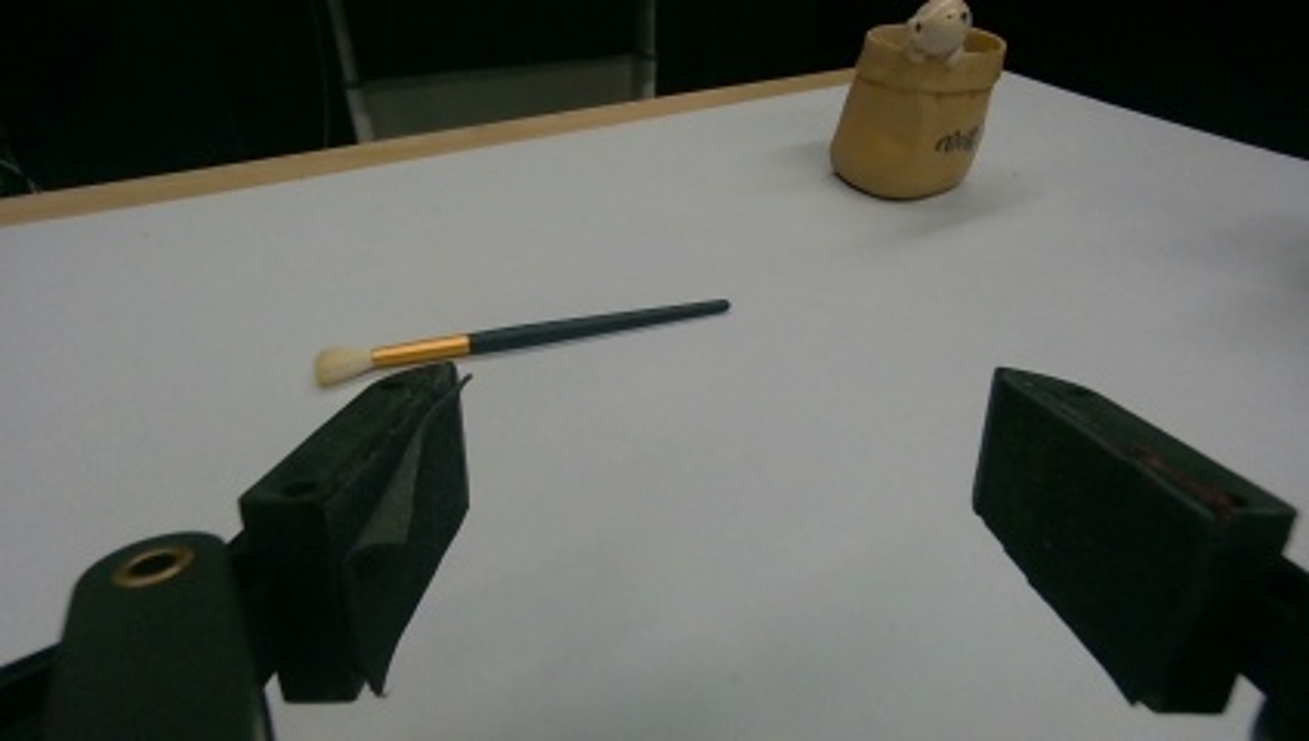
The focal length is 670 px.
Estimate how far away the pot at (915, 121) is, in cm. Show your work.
Real size ≈ 7.6 cm
Opposite edges: (852, 77), (984, 119)
Size in the image = √((984 - 852)² + (119 - 77)²) = 139 px
Depth = focal length × real size / size in the image = 670 × 7.6 / 139 = 36.6 cm
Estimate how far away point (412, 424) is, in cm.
8.0
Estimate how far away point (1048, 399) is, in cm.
8.5
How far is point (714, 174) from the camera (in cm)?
40.8
